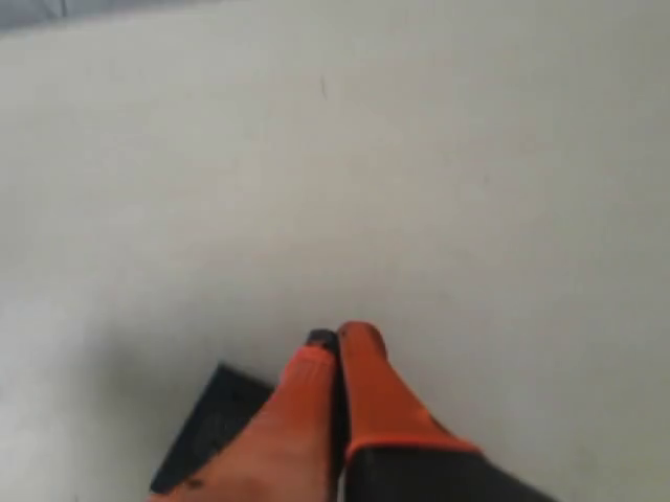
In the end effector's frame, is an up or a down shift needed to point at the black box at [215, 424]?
down
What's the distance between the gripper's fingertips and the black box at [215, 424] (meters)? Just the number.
0.222
